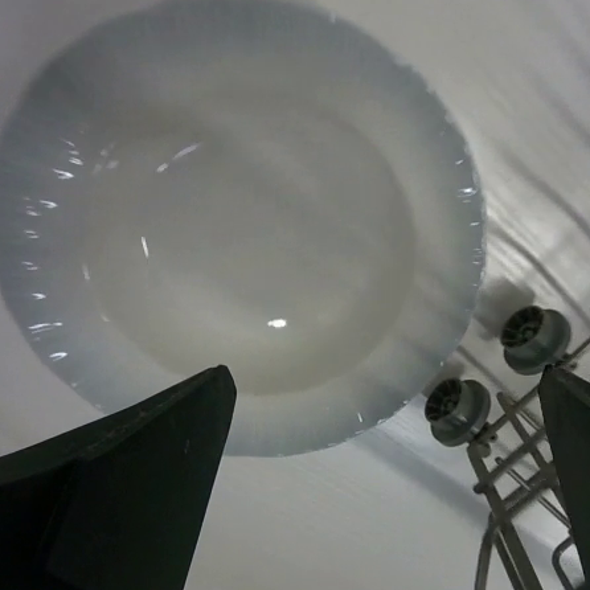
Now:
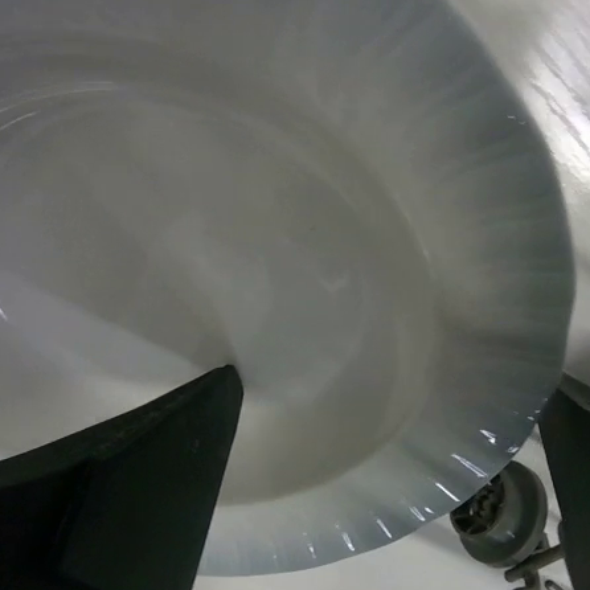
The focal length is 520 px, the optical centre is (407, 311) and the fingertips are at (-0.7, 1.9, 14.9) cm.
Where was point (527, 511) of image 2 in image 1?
[476, 401]
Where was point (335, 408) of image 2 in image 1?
[350, 323]
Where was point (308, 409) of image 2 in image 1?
[328, 329]
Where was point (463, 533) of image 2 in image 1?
[432, 421]
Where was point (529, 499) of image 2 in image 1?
[478, 394]
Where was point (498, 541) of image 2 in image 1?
[455, 424]
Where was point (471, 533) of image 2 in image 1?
[437, 419]
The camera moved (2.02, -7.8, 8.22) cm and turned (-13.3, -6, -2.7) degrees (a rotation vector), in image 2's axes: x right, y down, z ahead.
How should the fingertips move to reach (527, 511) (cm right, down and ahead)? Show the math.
In image 1: (476, 401)
Lens distortion: small
Without the rotation = (476, 401) rotated by (13.3, 6, 2.7) degrees = (530, 284)
Disparity in y = 284 - 511 = -227 px
Pixels from centre = 284 - 311 = -27 px
Depth = (focal length * move down - pixels from centre * move ahead) / disparity = (520 * (-7.8) - (-27) * 8.22) / (-227) = (-4056 - (-221.94)) / (-227) = -3834.06 / (-227) = 16.9 cm
Right of the camera = (x - centre x) * depth / focal length = (527 - 407) * 16.9 / 520 = 3.9 cm
Down from the camera = (y - centre y) * depth / focal length = (511 - 311) * 16.9 / 520 = 6.5 cm
Offset = (right, down, depth) - fingertips = (3.9, 6.5, 16.9) - (-0.7, 1.9, 14.9) = (4.6, 4.6, 2.0) cm
Would closing now pinch that exact spot? no
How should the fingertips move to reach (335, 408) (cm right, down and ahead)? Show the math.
In image 1: (350, 323)
Lens distortion: small
Without the rotation = (350, 323) rotated by (13.3, 6, 2.7) degrees = (407, 199)
Disparity in y = 199 - 408 = -209 px
Pixels from centre = 199 - 311 = -112 px
Depth = (focal length * move down - pixels from centre * move ahead) / disparity = (520 * (-7.8) - (-112) * 8.22) / (-209) = (-4056 - (-920.64)) / (-209) = -3135.36 / (-209) = 15.0 cm
Right of the camera = (x - centre x) * depth / focal length = (335 - 407) * 15.0 / 520 = -2.1 cm
Down from the camera = (y - centre y) * depth / focal length = (408 - 311) * 15.0 / 520 = 2.8 cm
Offset = (right, down, depth) - fingertips = (-2.1, 2.8, 15.0) - (-0.7, 1.9, 14.9) = (-1.4, 0.9, 0.1) cm
Would closing now pinch that exact spot? yes
